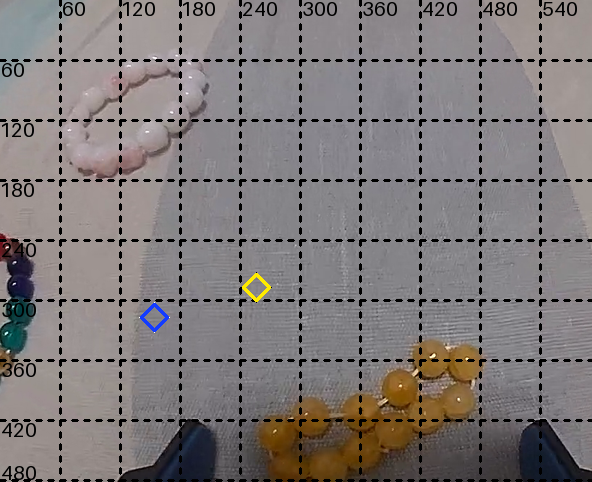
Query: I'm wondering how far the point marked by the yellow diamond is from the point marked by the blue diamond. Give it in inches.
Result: 1.3 inches
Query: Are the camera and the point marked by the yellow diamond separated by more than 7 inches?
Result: no
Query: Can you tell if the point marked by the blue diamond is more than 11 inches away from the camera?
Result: no
